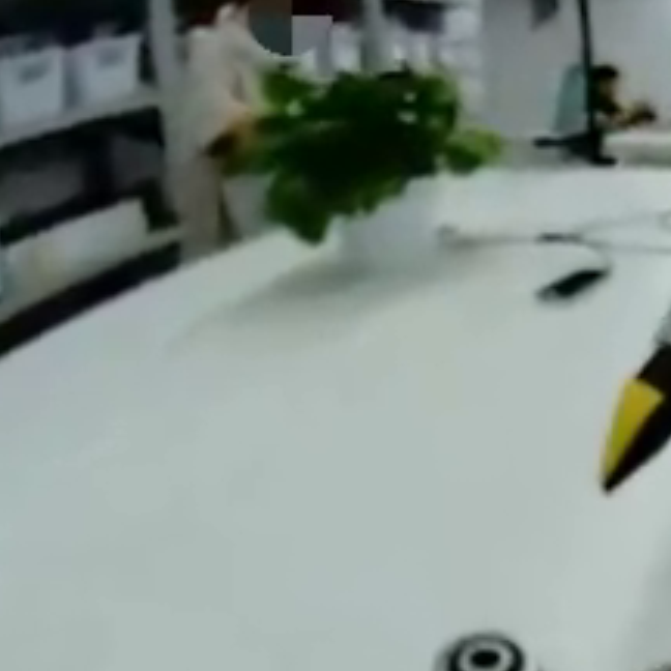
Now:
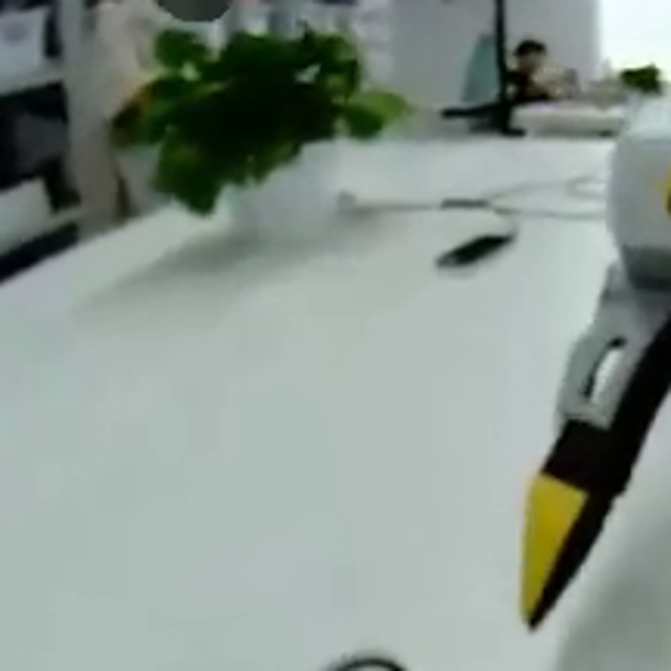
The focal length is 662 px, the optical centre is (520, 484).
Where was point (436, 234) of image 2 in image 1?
[534, 267]
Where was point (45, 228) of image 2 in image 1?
[143, 247]
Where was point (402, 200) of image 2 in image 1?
[500, 233]
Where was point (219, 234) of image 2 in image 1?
[327, 262]
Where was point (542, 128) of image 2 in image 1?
[631, 157]
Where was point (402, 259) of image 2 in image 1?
[502, 289]
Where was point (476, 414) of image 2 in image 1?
[576, 436]
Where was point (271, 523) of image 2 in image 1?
[395, 525]
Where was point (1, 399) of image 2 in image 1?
[125, 409]
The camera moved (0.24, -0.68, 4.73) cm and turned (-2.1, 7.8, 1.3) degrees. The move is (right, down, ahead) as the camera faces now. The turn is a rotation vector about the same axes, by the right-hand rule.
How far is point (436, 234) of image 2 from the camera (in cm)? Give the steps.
Match in image 1: (534, 267)
Lens distortion: too large to triangulate
Estimated depth ≈ 74.9 cm
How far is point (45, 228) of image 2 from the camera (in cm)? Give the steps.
Match in image 1: (143, 247)
Lens distortion: too large to triangulate
Estimated depth ≈ 185.8 cm
